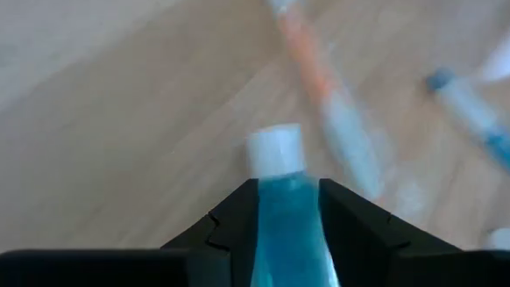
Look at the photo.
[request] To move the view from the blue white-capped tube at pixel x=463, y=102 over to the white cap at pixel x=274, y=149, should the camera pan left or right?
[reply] left
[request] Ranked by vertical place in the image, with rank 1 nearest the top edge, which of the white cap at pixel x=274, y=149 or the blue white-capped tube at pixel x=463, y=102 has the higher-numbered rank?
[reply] the white cap
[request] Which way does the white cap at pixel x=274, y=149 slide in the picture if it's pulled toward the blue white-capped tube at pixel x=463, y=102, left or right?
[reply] right
